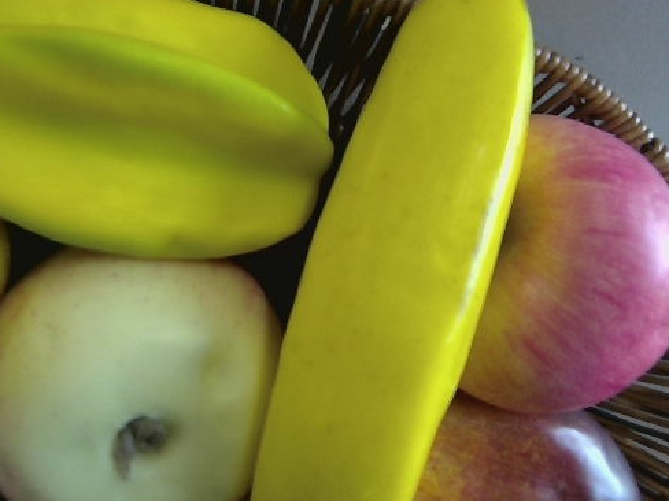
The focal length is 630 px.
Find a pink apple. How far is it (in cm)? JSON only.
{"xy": [587, 303], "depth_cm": 14.8}
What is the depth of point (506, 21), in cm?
13.7
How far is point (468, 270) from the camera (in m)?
0.123
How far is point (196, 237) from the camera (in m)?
0.150
